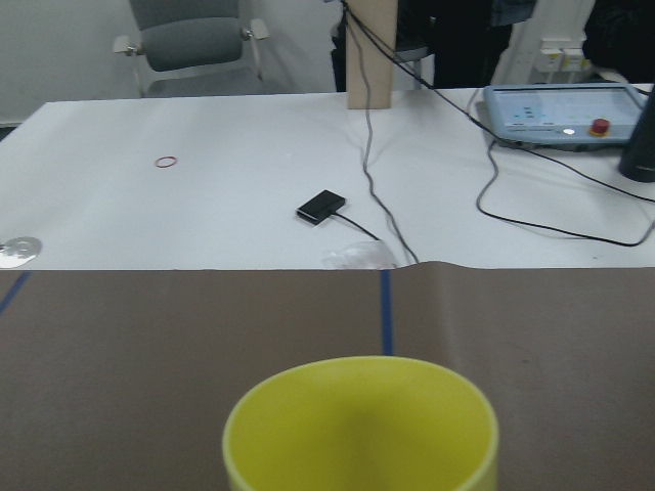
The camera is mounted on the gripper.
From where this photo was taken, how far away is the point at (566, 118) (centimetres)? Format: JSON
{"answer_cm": 90}
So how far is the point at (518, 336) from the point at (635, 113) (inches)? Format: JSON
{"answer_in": 28}
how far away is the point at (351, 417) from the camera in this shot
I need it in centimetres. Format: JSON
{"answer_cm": 17}
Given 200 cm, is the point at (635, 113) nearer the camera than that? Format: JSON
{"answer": true}
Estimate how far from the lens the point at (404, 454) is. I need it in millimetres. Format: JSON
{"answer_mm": 165}
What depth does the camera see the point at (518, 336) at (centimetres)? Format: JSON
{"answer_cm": 44}
